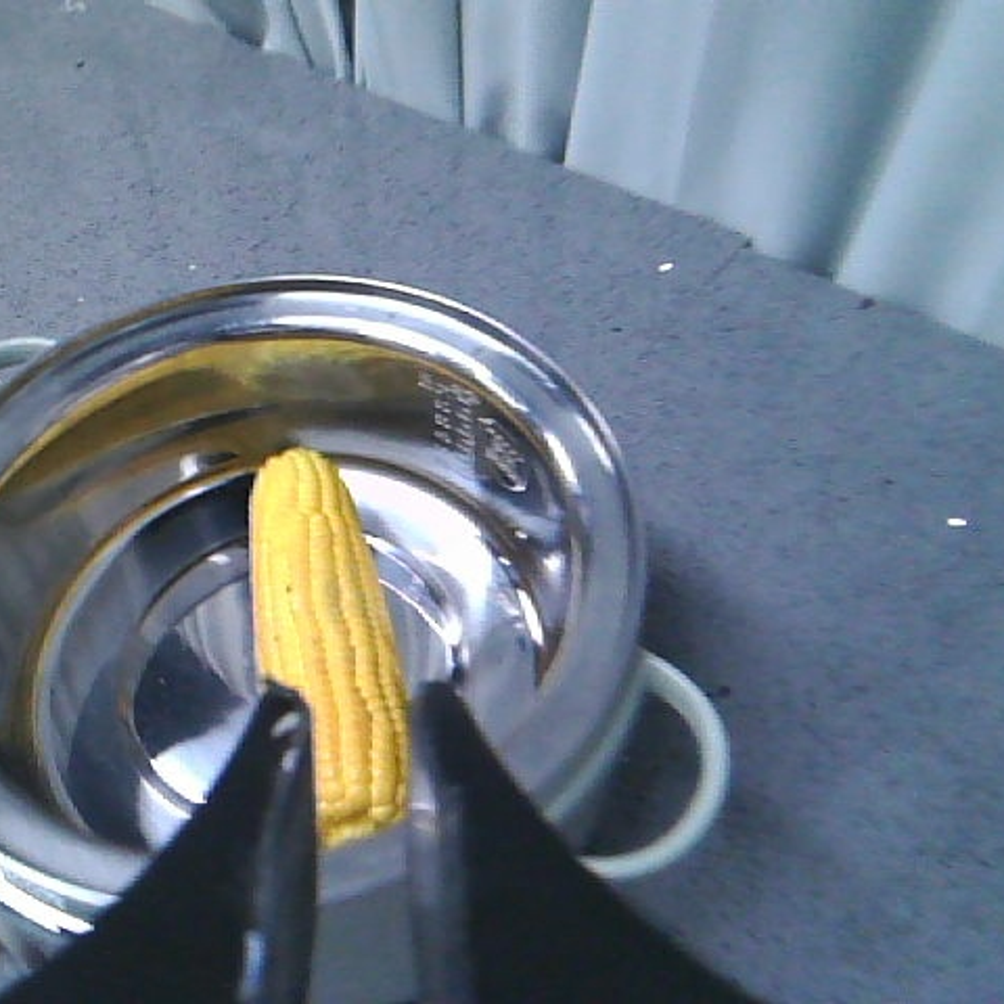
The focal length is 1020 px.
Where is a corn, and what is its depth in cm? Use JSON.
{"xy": [318, 607], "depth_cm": 34.0}
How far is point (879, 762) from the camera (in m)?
0.39
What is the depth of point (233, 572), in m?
0.42
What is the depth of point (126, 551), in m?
0.41
